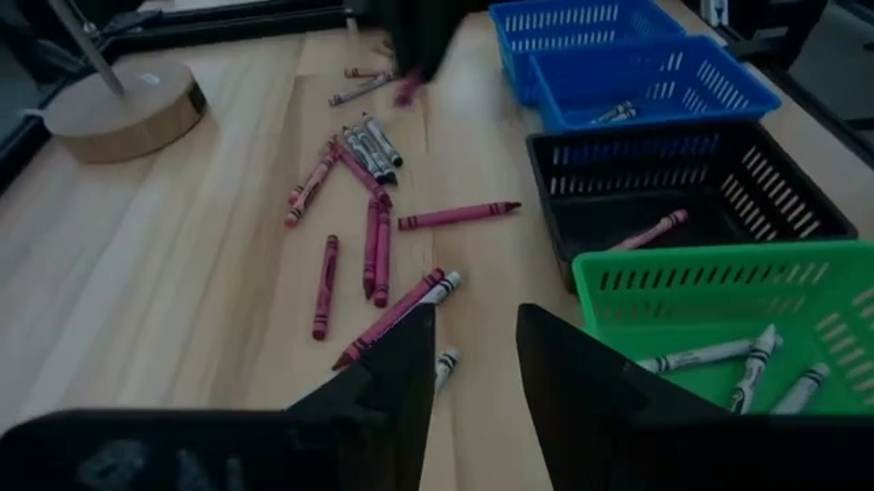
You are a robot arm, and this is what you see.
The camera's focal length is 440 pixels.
Prompt: How far is the green tray at 672,300 laterally from where the fingertips are, in cm? A rough figure will do.
Response: Probably 12 centimeters right.

Prompt: I need the distance from the fingertips to the white crayon at 814,381. I need it in cm. A rough figure will do.
Response: Looks like 22 centimeters.

Prompt: Which way is the blue tray at 675,75 from the fingertips, left or right, and how far, in cm? A rough figure will do.
Response: About 20 centimeters right, I think.

Prompt: How far past the fingertips, in the pointing direction, is the green tray at 672,300, in cm? A rough figure will do.
Response: About 13 centimeters along the axis.

Prompt: Within 5 centimeters, is the end effector aimed at the pinkish crayon at 466,213? Return a boolean.
Response: true

Prompt: gripper pushed 70 centimeters where it points... still short of the blue tray at 675,75? Return a boolean.
Response: false

